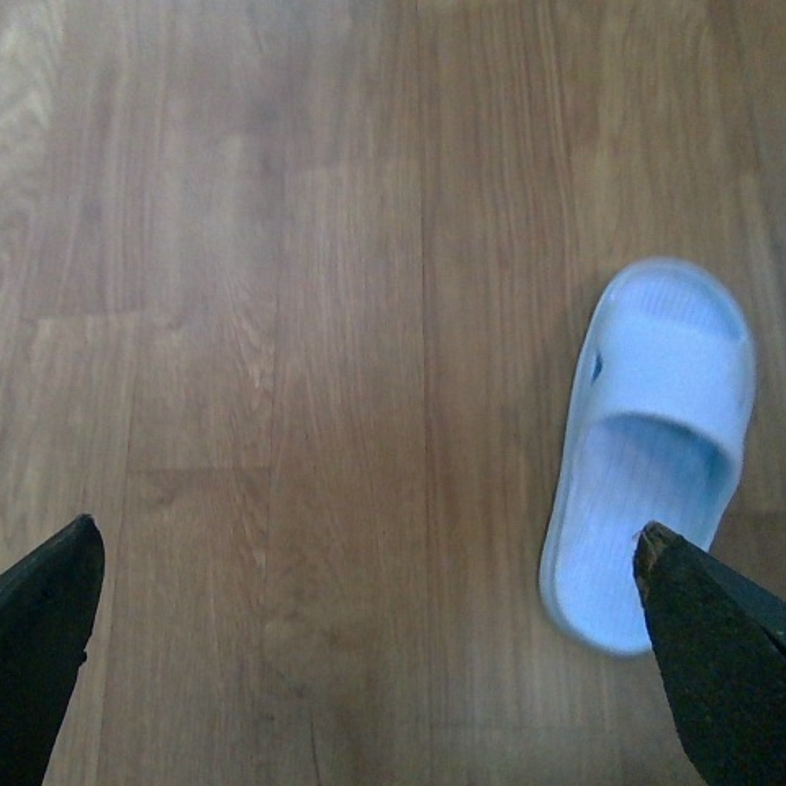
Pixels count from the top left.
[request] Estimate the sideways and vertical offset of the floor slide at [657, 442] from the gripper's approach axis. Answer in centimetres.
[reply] Move 20.5 cm to the right and 14.8 cm down.
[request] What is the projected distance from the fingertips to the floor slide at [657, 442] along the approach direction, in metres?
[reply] Something like 0.249 m.
